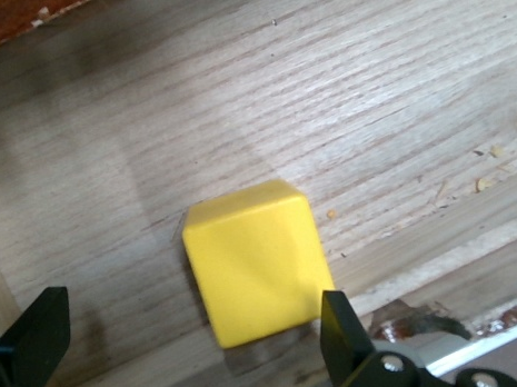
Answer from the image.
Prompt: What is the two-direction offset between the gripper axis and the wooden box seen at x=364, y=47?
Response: right: 0.077 metres and up: 0.101 metres

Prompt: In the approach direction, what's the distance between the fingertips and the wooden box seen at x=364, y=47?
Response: 0.054 metres

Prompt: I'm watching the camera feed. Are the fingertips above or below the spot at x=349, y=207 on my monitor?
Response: below

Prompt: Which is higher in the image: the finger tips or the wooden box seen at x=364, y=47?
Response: the wooden box seen at x=364, y=47

